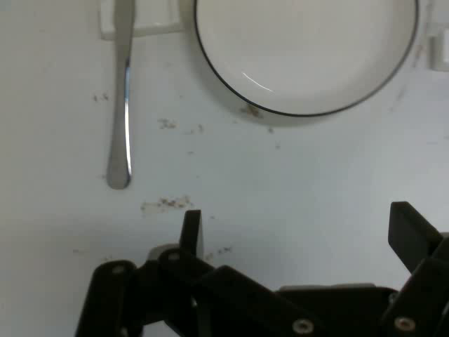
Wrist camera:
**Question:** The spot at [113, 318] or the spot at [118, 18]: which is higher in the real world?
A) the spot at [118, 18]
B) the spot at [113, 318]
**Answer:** B

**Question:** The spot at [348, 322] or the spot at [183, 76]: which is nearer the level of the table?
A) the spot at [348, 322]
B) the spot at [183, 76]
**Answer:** B

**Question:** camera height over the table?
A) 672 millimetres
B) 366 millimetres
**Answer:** B

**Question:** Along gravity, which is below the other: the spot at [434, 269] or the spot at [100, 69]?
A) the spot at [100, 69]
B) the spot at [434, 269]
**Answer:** A

